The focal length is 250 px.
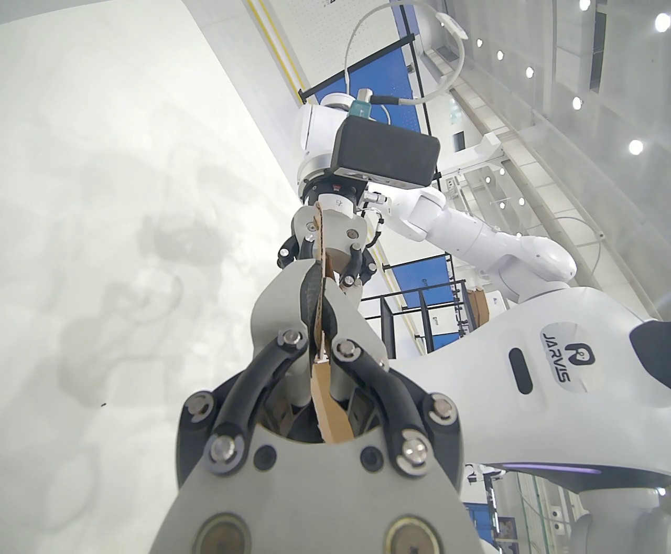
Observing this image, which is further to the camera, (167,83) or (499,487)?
(499,487)

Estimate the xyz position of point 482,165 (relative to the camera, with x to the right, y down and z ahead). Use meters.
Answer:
(3.274, -2.355, 4.940)

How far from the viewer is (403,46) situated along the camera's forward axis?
2.156 m

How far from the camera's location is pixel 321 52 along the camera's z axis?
232.4 centimetres

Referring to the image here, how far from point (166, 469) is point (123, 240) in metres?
0.257

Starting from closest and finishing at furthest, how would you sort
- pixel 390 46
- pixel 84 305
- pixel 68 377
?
pixel 68 377 → pixel 84 305 → pixel 390 46

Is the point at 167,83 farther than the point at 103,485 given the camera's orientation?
Yes

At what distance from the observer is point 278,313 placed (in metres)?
0.100

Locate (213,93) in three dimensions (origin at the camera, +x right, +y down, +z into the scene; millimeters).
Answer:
(-203, -354, 456)

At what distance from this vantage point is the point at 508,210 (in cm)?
481.0

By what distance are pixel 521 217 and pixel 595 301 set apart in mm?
5535

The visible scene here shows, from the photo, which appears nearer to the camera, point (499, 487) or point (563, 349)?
point (563, 349)

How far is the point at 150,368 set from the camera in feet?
0.891

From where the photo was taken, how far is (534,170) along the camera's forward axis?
14.008 ft

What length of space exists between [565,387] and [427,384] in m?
0.227

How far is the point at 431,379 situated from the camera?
0.497 meters

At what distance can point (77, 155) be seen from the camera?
24.0cm

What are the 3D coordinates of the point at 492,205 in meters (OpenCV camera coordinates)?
(3.532, -1.567, 5.026)

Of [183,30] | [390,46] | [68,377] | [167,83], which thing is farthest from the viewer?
[390,46]

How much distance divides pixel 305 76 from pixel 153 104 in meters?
2.867

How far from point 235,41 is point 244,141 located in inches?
74.82

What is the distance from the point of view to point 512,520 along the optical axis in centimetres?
363.0

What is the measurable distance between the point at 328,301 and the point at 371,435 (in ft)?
0.187
